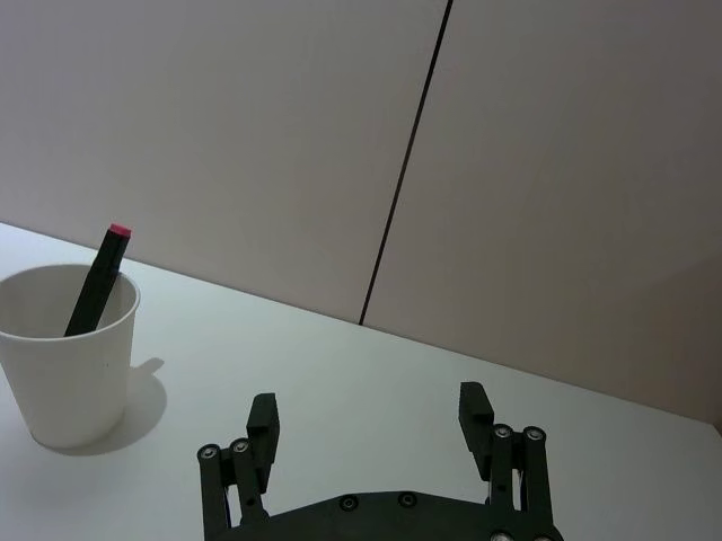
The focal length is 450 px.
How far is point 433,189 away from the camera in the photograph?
1.412 ft

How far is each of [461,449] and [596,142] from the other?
298 millimetres

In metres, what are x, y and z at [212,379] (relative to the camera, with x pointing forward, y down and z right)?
(0.406, 0.099, -0.133)

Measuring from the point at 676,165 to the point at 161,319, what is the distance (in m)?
0.501

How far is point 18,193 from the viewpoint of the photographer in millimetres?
517

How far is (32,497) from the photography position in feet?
0.962

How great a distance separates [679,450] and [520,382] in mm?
176

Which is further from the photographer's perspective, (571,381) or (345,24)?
(571,381)

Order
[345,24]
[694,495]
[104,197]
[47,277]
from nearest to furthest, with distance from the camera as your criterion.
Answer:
[47,277] < [345,24] < [694,495] < [104,197]

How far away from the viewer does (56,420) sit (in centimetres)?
29.9

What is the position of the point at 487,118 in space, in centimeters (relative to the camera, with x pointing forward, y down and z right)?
(39.0, -13.4, 11.4)

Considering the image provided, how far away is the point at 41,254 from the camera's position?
1.662 ft

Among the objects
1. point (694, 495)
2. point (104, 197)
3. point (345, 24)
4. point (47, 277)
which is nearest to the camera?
point (47, 277)

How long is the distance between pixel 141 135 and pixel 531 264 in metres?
0.421

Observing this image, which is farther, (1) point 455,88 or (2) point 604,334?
(2) point 604,334

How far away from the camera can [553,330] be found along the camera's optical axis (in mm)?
479

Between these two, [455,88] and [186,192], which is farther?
[186,192]

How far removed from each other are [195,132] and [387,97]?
0.197 meters

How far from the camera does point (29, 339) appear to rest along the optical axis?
25.4 cm

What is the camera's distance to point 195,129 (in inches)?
17.49

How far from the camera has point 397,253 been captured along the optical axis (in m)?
0.470

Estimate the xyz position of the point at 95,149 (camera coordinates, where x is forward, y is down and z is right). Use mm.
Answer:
(475, -131, -283)

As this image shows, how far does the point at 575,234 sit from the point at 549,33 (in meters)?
0.180
